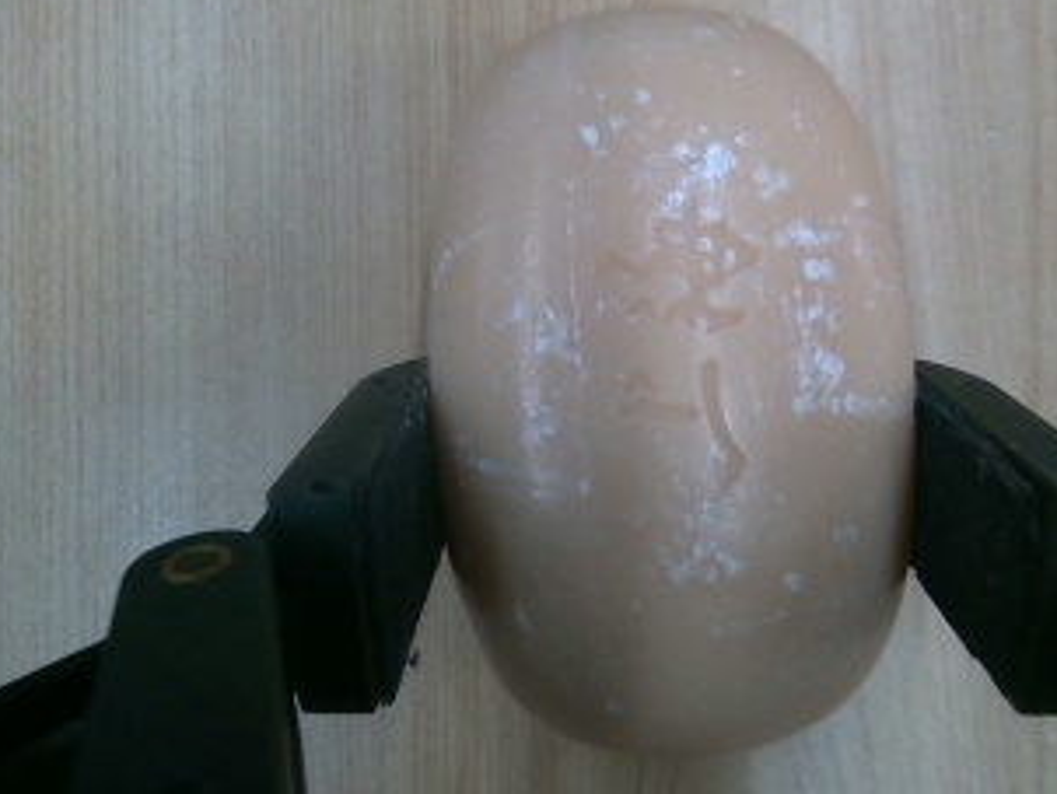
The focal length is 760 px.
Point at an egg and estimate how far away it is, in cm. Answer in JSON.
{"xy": [673, 348], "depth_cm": 7.3}
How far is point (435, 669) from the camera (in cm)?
10.4
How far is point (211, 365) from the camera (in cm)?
10.7
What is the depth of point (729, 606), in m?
0.074
